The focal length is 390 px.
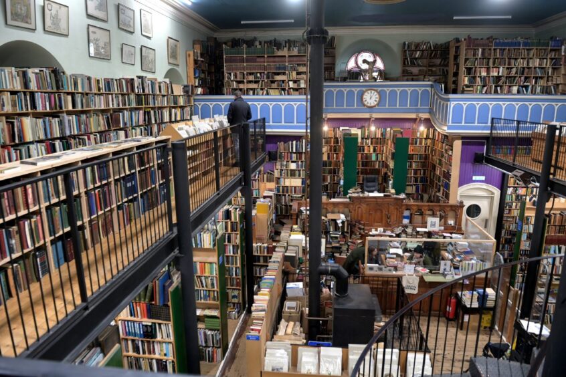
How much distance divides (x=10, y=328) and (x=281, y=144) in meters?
10.8

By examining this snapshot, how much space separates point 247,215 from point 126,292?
4251mm

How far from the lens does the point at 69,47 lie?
289 inches

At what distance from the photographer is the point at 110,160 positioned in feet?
9.71

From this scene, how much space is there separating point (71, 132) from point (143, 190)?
2.80 meters

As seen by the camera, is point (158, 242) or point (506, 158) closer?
point (158, 242)

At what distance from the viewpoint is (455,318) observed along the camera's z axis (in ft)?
26.1

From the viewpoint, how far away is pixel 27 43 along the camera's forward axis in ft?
21.4

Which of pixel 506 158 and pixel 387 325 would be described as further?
pixel 506 158

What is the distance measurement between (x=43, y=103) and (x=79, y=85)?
990 mm

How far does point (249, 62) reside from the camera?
1328cm

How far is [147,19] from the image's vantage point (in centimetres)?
1006

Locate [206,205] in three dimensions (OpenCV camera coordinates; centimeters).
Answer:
(-103, 23, 520)

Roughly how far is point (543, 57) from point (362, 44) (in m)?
6.12

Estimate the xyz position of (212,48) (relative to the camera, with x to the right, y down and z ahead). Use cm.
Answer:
(-266, -528, 1458)

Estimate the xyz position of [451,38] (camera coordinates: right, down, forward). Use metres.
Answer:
(6.30, -5.62, 14.48)

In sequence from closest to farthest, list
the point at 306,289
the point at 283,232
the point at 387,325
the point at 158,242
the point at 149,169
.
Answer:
1. the point at 387,325
2. the point at 158,242
3. the point at 149,169
4. the point at 306,289
5. the point at 283,232

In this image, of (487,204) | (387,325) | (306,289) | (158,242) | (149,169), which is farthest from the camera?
(487,204)

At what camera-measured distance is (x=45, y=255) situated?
351 cm

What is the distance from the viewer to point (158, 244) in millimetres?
3943

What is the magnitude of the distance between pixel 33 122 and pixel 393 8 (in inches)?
409

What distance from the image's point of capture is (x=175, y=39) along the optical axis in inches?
465

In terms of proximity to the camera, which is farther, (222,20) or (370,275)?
(222,20)
